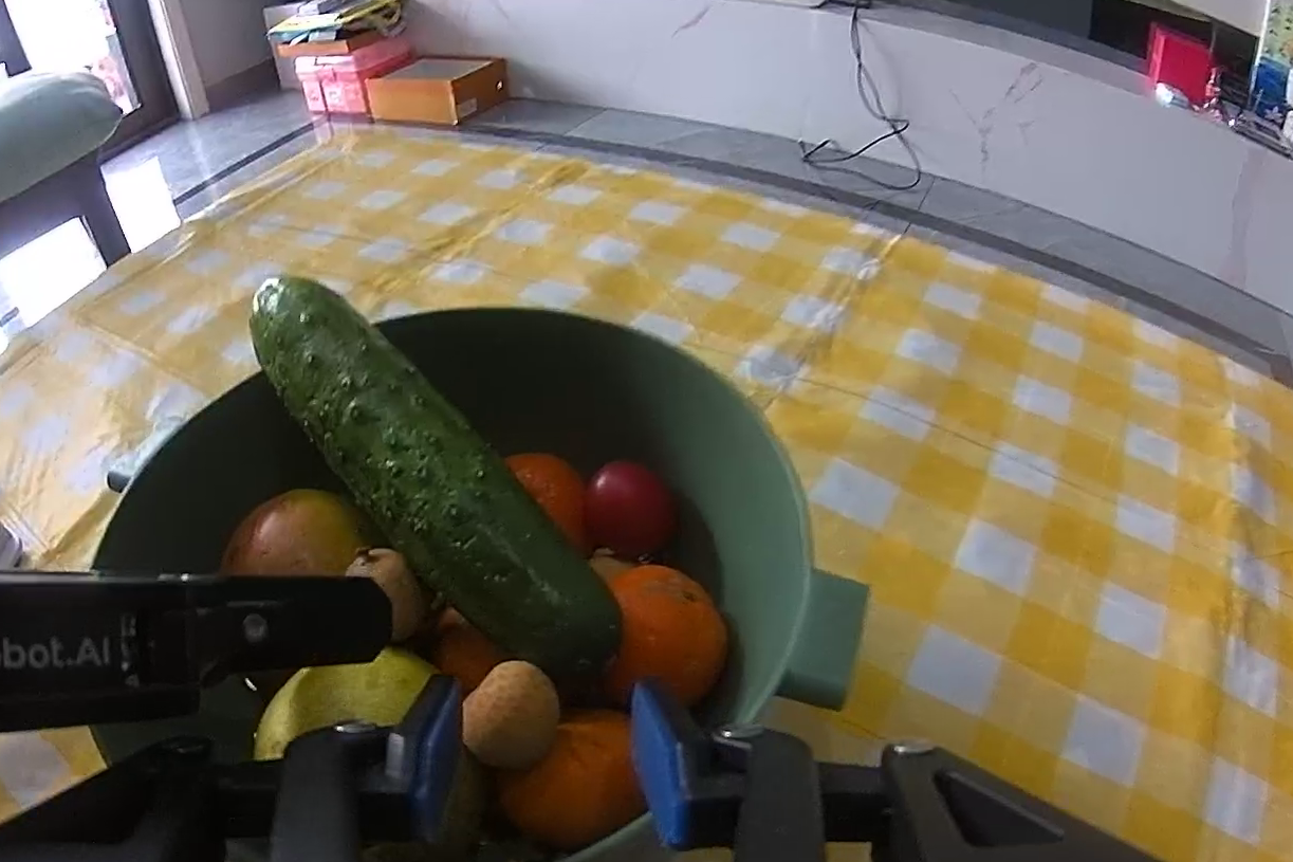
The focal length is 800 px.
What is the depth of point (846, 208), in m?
1.305
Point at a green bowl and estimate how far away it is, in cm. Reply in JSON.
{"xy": [593, 392], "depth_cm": 26.5}
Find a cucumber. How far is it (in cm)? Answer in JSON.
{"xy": [446, 502], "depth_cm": 20.3}
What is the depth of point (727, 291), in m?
0.405
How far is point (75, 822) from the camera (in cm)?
6.9
